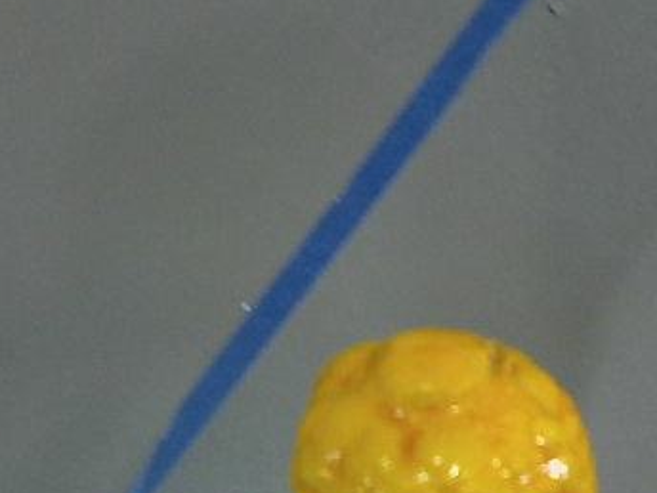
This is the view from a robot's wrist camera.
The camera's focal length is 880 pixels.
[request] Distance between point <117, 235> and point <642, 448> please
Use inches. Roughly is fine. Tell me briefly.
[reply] The distance is about 6 inches.
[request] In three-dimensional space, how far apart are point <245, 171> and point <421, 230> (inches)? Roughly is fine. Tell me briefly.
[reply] It comes to 2 inches.
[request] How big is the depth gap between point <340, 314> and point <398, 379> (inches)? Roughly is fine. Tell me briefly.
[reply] The gap is 3 inches.
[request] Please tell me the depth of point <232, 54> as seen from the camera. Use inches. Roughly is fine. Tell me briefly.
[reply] Close to 10 inches.
